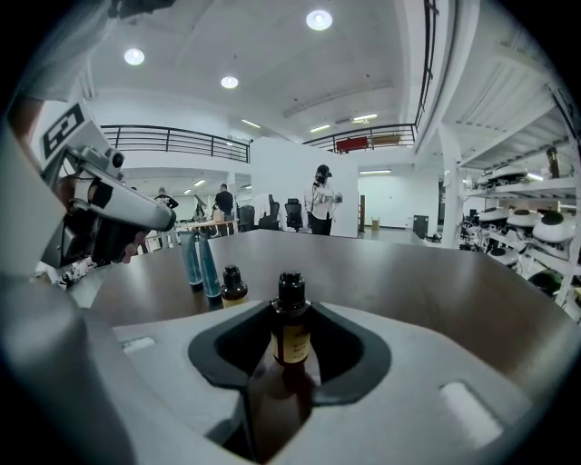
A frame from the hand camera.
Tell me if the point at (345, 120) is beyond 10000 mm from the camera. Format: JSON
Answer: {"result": false}
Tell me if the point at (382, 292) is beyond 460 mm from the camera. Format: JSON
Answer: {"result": false}
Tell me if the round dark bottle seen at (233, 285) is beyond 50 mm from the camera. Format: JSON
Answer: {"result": true}
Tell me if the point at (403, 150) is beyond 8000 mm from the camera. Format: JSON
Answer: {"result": false}
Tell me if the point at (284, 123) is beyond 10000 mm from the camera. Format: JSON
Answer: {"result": false}
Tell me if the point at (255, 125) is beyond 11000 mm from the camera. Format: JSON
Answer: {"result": false}
